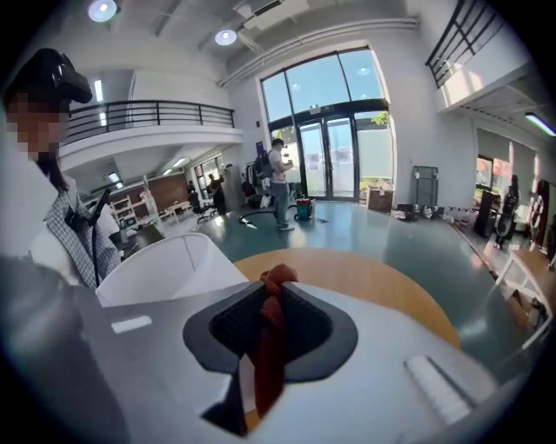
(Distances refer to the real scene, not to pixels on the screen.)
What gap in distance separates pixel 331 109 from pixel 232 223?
3.927m

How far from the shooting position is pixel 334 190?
357.8cm

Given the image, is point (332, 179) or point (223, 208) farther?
point (223, 208)

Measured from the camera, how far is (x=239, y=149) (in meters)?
4.160

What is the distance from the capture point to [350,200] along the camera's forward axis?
3.408m

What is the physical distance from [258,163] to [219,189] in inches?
114.37

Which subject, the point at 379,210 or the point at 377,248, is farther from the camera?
the point at 379,210

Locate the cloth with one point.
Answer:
[270, 334]

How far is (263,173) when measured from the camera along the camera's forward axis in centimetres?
226.7

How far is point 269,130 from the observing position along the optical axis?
143.95 inches

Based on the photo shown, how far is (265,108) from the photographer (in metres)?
3.377

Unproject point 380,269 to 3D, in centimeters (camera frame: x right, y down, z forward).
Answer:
(42.2, 19.9, 44.6)

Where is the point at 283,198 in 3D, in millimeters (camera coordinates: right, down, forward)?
(93, -420, 2309)

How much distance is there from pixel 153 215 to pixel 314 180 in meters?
5.779

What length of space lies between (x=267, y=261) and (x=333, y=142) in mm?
3657

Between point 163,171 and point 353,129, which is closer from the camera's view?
point 353,129

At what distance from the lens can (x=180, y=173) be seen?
5.130m

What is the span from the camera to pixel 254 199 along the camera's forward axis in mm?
4248
